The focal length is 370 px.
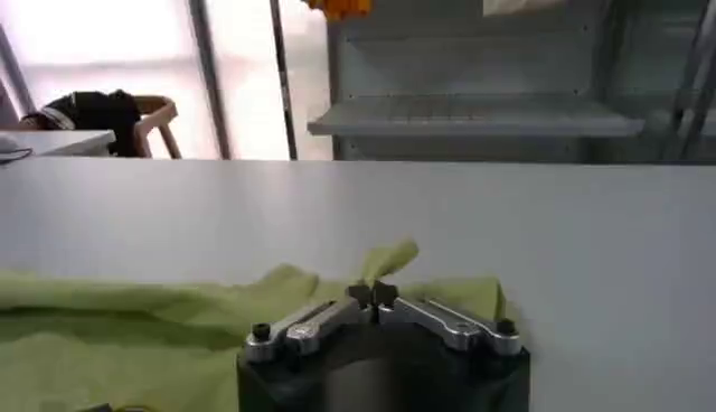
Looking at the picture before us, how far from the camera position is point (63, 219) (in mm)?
432

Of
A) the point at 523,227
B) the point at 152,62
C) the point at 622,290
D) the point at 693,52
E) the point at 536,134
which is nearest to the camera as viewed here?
the point at 622,290

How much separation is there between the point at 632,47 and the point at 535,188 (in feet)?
3.528

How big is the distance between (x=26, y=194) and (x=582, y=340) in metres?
0.685

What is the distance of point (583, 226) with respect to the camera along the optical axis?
35.2cm

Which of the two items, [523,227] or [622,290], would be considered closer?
[622,290]

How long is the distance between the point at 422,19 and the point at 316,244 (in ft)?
3.823

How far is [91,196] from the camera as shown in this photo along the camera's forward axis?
0.501 metres

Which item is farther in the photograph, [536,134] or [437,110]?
[437,110]

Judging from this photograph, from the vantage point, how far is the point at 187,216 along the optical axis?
42.4cm

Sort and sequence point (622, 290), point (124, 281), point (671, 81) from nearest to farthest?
point (622, 290), point (124, 281), point (671, 81)

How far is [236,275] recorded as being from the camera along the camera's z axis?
1.021 ft

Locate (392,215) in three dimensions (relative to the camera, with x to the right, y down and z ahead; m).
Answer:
(0.032, 0.002, 0.397)

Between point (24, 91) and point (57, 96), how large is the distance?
19.3cm

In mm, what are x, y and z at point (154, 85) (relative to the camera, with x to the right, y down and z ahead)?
(-1065, -654, 1887)

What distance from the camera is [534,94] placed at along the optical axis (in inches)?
50.32

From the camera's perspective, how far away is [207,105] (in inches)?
72.95

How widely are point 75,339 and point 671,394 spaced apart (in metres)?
0.363

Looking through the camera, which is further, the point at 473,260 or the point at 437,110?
the point at 437,110

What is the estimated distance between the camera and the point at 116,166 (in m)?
0.621

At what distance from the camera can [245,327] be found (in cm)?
24.5

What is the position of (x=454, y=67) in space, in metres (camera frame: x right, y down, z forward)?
(0.327, -0.513, 1.304)

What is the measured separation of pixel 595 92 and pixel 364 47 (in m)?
0.807
